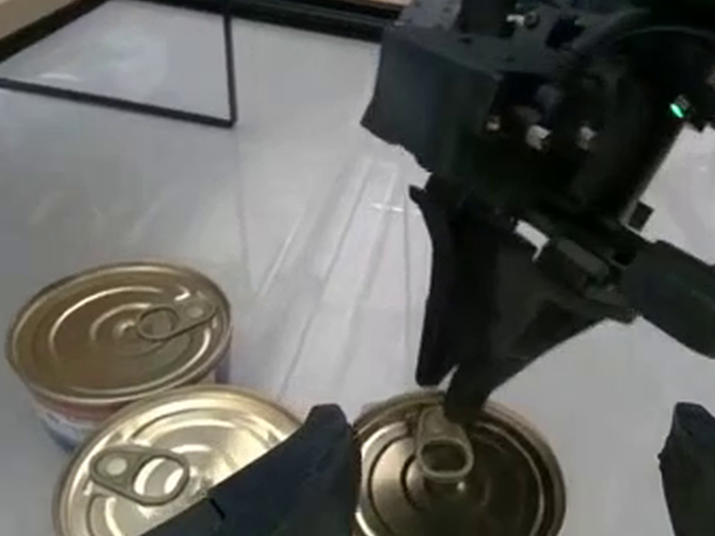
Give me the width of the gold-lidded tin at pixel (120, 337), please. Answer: about 8.3 cm
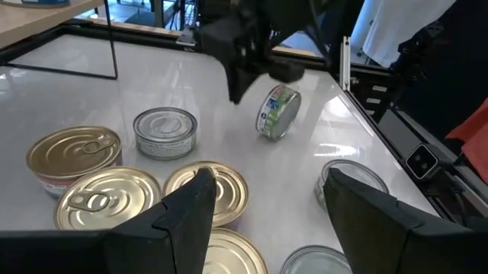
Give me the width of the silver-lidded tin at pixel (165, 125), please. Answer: about 7.7 cm
